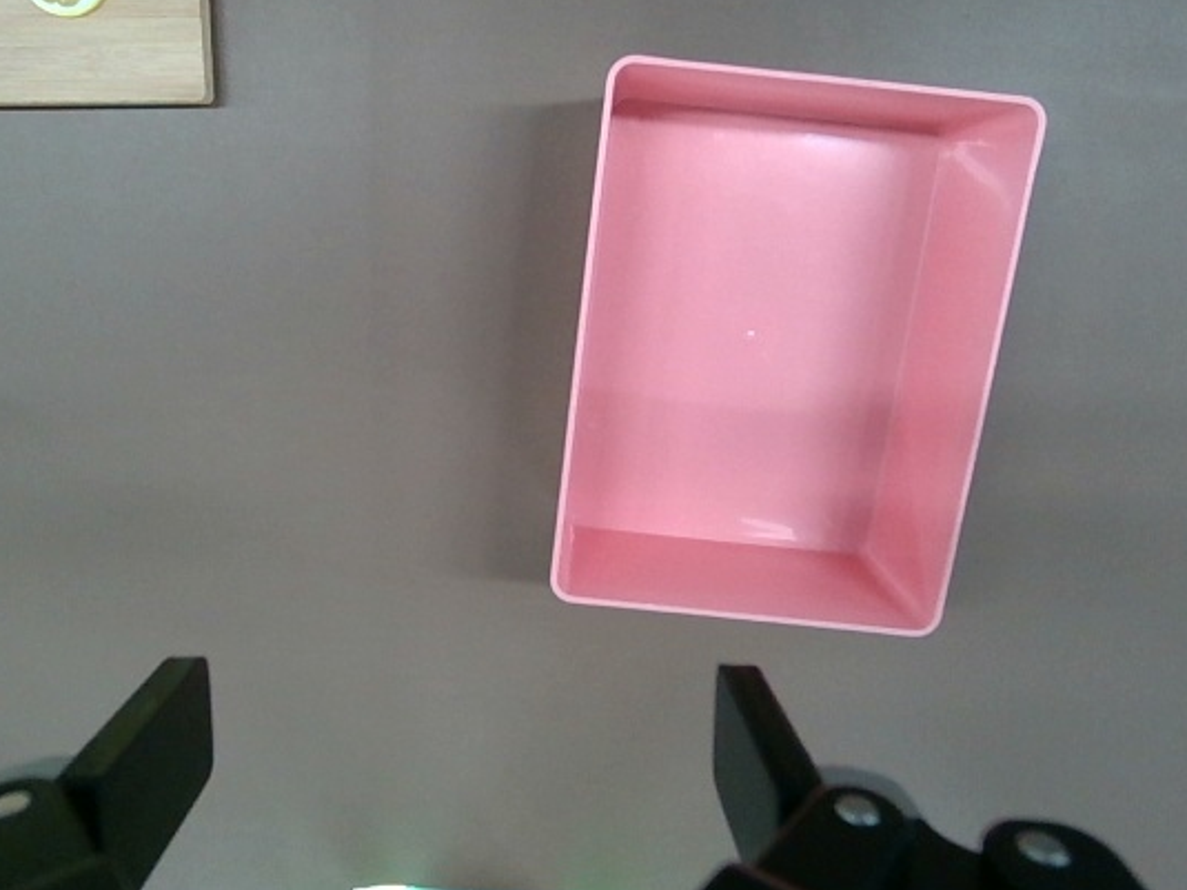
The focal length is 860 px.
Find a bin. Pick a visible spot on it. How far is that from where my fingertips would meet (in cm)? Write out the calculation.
Where the fingertips would meet: at (470, 680), depth ≈ 16.4 cm
Bin: at (788, 354), depth ≈ 59.3 cm
Forward = object depth − fingertip depth = 59.3 − 16.4 = 42.9 cm
Right of the fingertips ≈ 19.2 cm
Down from the fingertips ≈ -6.9 cm
Distance = √(forward² + right² + down²) = √(42.9² + 19.2² + (-6.9)²) = 47.5 cm
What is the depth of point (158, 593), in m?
0.642
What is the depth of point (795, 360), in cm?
59.4
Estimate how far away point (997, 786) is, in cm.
65.4
